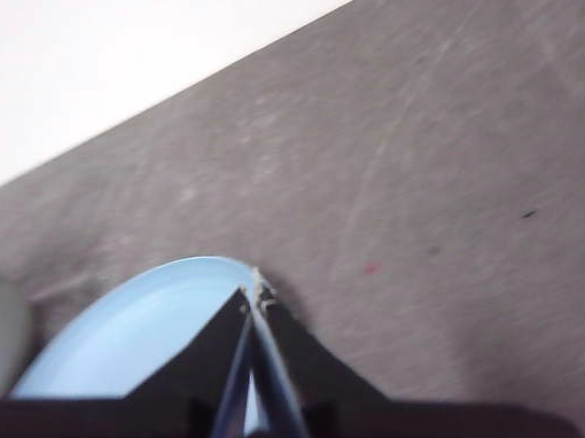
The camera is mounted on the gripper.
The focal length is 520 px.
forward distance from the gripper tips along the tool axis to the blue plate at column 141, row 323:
18.9 centimetres
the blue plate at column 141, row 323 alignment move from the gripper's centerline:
left 7.7 centimetres and down 13.9 centimetres
